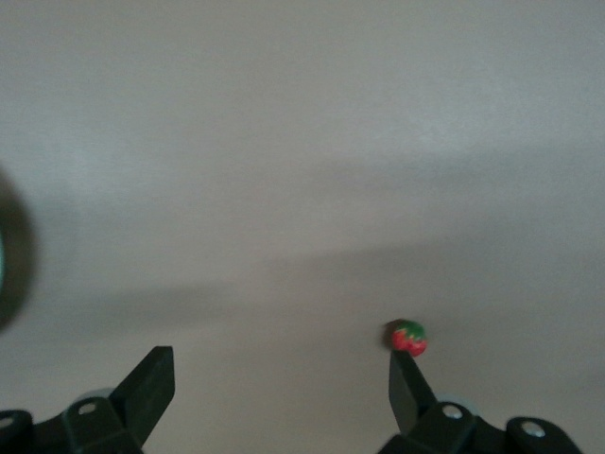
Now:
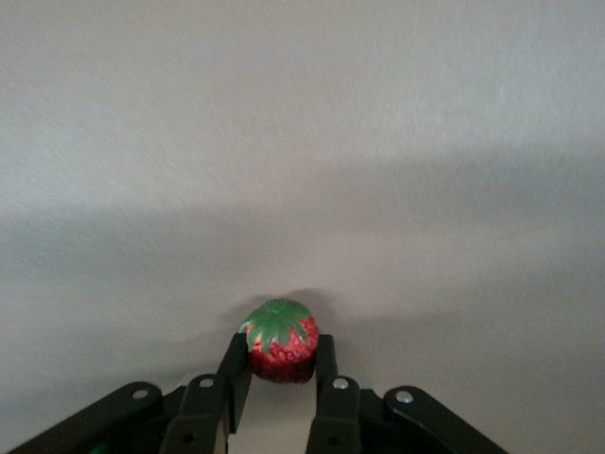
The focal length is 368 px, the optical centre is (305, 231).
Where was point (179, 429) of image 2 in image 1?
on the gripper
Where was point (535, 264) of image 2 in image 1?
[510, 298]
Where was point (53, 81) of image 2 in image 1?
[309, 216]
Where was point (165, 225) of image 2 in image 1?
[353, 281]
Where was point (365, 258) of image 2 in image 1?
[440, 296]
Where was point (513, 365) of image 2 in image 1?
[499, 343]
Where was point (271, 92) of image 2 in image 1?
[406, 223]
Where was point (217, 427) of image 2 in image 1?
on the gripper
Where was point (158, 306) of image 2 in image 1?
[345, 319]
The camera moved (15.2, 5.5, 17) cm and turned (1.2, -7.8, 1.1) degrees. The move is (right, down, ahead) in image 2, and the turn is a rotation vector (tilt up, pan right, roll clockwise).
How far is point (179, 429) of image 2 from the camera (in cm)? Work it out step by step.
Match in image 1: it moves with the camera, so can't triangulate
Estimated depth ≈ 8.8 cm
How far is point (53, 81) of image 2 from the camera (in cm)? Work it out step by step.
Match in image 1: (309, 216)
Lens distortion: small
Corrected for the turn = (309, 216) rotated by (-1.2, 7.8, -1.1) degrees = (359, 223)
Shift in x = 359 − 53 = 306 px
Pixels from centre = 359 − 305 = 54 px
Depth = (focal length × move right − pixels from centre × move ahead) ÷ shift = (368 × 15.2 − 54 × 17) ÷ 306 = (5593.6 − 918) ÷ 306 = 4675.6 ÷ 306 = 15.3 cm
